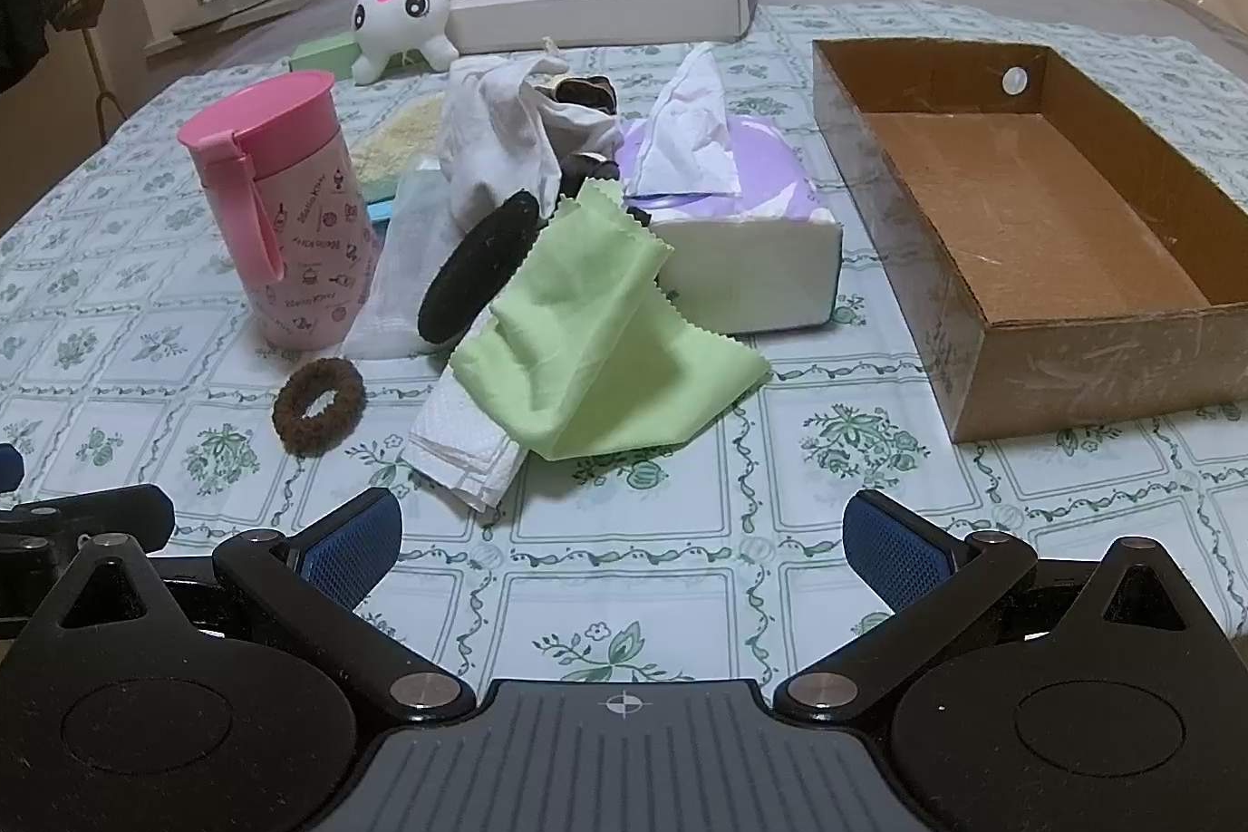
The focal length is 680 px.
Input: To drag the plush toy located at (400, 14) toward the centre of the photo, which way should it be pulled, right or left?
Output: Right
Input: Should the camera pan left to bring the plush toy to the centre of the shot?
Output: Yes
